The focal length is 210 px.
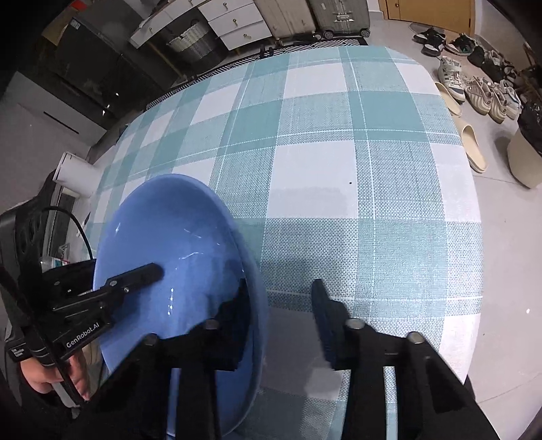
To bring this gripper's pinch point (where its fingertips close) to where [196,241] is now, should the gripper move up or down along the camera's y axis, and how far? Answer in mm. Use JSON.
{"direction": "up", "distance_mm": 31}

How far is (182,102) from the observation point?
296 mm

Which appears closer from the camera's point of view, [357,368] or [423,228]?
[357,368]

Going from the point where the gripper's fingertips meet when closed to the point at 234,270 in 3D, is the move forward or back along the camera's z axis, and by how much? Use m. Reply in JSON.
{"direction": "forward", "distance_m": 0.028}

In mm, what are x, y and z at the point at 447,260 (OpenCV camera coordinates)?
(123, 19, 116)

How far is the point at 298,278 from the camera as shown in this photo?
0.153 metres

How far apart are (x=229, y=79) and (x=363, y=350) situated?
0.375 m

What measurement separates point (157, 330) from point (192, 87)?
407 mm

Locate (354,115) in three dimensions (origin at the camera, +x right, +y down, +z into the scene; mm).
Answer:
(73, -117, 170)

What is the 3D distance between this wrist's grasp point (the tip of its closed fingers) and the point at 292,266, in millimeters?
31

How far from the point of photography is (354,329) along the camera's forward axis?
0.237 feet

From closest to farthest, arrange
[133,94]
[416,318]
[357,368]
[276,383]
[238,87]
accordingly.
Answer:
[357,368]
[416,318]
[276,383]
[238,87]
[133,94]

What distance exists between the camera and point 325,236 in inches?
6.05

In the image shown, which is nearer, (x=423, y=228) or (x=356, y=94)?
(x=423, y=228)

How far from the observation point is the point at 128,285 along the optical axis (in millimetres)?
131

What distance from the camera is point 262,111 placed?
0.211m

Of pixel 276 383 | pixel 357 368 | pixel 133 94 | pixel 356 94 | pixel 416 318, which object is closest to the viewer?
pixel 357 368

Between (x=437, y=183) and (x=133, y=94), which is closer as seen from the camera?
(x=437, y=183)

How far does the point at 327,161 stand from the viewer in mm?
168

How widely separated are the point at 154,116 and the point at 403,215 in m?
0.476

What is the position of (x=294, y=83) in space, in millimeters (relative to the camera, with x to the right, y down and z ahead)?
(18, -189, 209)

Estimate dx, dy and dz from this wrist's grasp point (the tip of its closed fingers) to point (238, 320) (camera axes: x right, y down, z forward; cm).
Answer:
(-1.9, 0.1, -4.7)

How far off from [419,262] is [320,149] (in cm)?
12.6

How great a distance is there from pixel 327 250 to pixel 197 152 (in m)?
0.197

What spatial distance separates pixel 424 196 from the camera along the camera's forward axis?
0.133 m

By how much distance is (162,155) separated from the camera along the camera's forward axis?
264mm

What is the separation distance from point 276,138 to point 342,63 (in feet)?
0.505
